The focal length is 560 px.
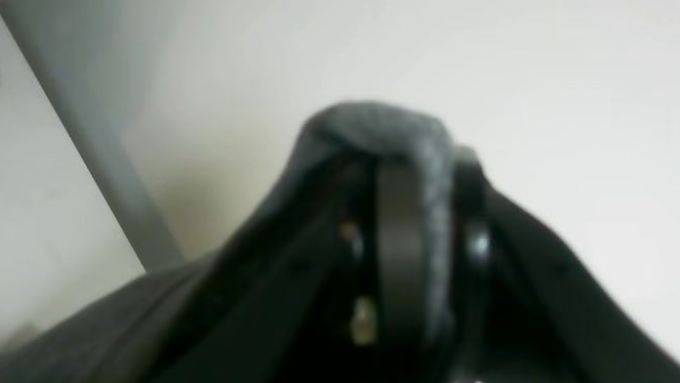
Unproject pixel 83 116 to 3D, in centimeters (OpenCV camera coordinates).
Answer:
(-31.2, -9.2, 76.4)

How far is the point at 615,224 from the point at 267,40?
422 mm

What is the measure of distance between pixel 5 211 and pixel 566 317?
0.643 meters

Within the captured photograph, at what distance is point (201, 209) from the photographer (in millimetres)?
717

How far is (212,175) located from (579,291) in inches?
25.84

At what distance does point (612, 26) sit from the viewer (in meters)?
0.501

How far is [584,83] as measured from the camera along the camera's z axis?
1.699ft

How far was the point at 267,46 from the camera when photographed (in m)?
0.647

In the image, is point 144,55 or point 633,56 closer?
point 633,56

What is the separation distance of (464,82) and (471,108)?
0.027 metres

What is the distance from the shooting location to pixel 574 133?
1.735 feet

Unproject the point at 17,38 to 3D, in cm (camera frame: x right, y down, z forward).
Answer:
(-39.7, -19.1, 78.7)

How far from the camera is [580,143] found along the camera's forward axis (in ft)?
1.733

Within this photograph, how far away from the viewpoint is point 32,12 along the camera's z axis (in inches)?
30.40

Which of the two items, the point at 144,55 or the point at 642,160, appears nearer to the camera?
the point at 642,160

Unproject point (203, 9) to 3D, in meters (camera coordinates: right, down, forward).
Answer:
(-0.148, -0.203, 0.672)

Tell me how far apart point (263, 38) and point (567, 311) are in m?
0.615

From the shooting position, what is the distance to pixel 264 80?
65.8 cm

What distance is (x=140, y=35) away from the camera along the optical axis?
28.00 inches

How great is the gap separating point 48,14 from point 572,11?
625 millimetres
